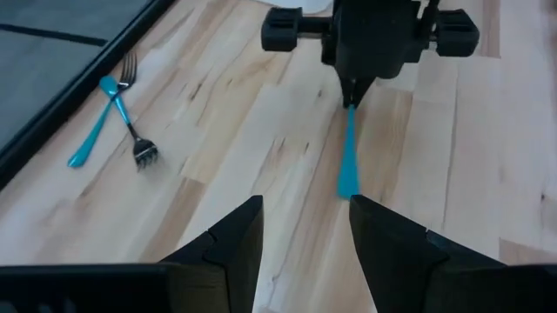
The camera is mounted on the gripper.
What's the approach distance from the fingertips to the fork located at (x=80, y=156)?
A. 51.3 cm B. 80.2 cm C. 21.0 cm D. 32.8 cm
C
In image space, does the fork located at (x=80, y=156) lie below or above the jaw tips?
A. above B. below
A
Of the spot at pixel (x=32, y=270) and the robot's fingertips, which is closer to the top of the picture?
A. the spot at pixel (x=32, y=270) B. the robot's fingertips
B
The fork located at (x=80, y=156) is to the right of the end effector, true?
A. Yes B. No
B
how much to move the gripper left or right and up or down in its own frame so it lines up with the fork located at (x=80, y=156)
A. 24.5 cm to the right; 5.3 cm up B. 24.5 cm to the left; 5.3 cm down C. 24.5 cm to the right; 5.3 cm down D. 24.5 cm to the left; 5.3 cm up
B
